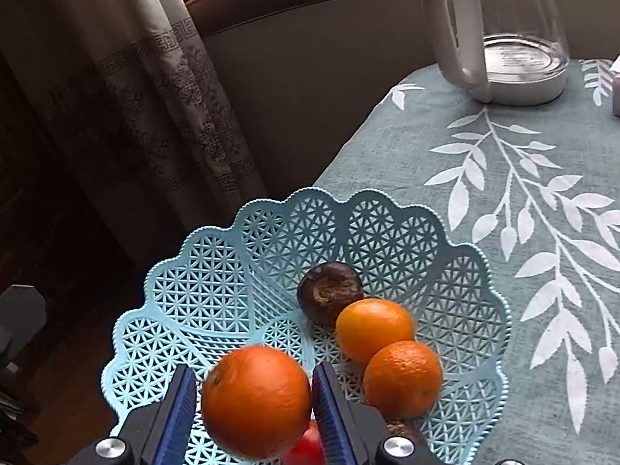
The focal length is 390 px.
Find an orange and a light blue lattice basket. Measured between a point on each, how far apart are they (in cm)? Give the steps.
Orange: pixel (254, 400), depth ~ 10.2 cm
Light blue lattice basket: pixel (226, 292), depth ~ 27.3 cm
Offset in the image plane ~ 2.9 cm
Depth offset = 27.3 - 10.2 = 17.1 cm
Straight-line distance = sqrt(offset in the image plane**2 + depth offset**2) = sqrt(2.9**2 + 17.1**2) = 17.3 cm
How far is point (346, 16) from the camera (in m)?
0.62
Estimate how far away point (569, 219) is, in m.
0.21
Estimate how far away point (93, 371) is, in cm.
144.1
